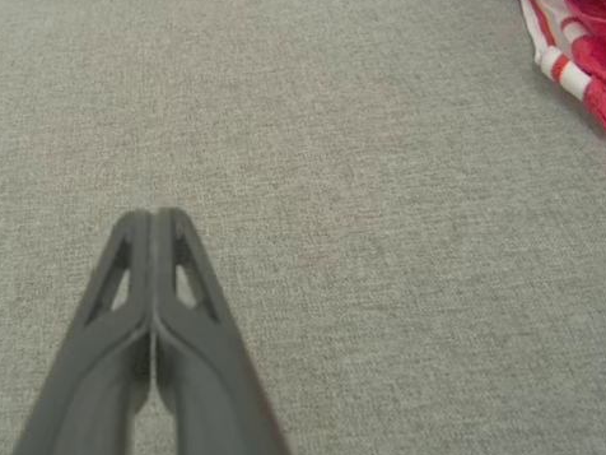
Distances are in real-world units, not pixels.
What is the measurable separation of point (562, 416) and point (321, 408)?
0.057m

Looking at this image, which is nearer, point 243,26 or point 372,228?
point 372,228

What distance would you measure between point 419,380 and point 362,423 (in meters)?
0.019

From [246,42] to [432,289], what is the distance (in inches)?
5.60

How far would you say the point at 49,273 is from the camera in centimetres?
18.7

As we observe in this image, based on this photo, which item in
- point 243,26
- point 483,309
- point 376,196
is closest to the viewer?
point 483,309

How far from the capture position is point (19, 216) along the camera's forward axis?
20.2 centimetres

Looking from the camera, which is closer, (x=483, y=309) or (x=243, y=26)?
(x=483, y=309)

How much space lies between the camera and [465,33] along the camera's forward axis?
0.890ft

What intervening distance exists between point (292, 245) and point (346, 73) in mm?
89

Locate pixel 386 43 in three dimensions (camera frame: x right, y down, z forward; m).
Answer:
(0.033, -0.076, 0.267)

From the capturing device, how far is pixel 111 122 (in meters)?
0.233

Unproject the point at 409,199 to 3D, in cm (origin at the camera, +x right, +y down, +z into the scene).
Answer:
(3.3, -0.9, 20.8)

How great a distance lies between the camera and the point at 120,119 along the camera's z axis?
23.4cm

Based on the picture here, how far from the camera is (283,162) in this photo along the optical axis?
219mm

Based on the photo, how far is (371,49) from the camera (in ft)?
0.867

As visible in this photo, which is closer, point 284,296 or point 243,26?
point 284,296

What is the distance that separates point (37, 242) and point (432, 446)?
0.431 ft

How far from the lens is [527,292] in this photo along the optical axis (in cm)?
18.7

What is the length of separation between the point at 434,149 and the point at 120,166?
10.9 centimetres

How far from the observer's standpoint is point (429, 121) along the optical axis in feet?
0.759

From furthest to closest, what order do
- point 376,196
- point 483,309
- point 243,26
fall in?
1. point 243,26
2. point 376,196
3. point 483,309

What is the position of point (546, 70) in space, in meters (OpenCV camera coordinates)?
(0.082, -0.054, 0.232)
